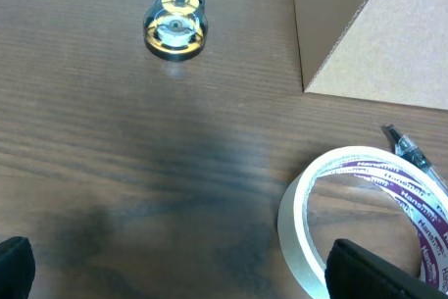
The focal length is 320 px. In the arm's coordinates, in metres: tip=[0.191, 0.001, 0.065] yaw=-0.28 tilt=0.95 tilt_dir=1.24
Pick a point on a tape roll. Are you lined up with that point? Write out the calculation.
Tape roll: pixel (366, 162)
Going straight down, the gripper lands at: (165, 279)
Gap right in the picture ≈ 0.114 m
Gap up in the picture ≈ 0.061 m
Picture right, in the arm's axes = (cos(yaw), sin(yaw)) = (cos(-0.28), sin(-0.28)) = (0.961, -0.276)
Picture up, in the arm's axes = (-sin(yaw), cos(yaw)) = (0.276, 0.961)
Move = gap right × picture right + gap up × picture up = 0.114 × (0.961, -0.276) + 0.061 × (0.276, 0.961) = (0.126, 0.027) m
Goal = tip + move = (0.191, 0.001) + (0.126, 0.027) = (0.317, 0.028) m
Distance to move = √(0.126² + 0.027²) = 0.129 m
Lined up (within 0.02 m)? 0.129 ≥ 0.02, so no
